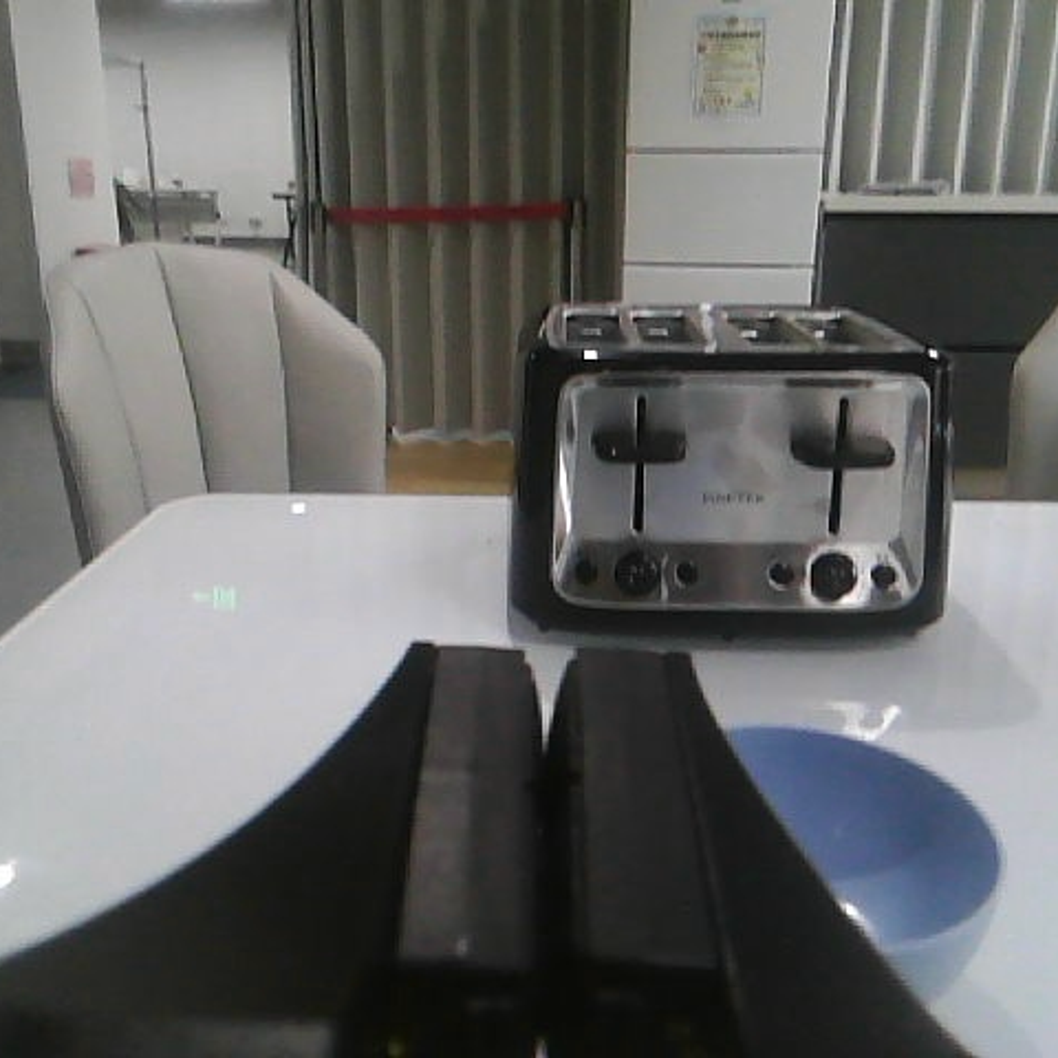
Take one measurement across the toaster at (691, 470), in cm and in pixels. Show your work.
Physical size ≈ 25.1 cm
Edges: (516, 470), (948, 470)
Size in pixels = 948 - 516 = 432 px
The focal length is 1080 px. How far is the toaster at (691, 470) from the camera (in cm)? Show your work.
Depth = focal length × physical size / size in pixels = 1080 × 25.1 / 432 = 62.8 cm
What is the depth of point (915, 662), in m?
0.636
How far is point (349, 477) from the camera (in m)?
1.629
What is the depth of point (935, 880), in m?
0.388
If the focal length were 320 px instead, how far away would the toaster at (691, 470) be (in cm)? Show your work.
Depth = focal length × physical size / size in pixels = 320 × 25.1 / 432 = 18.6 cm
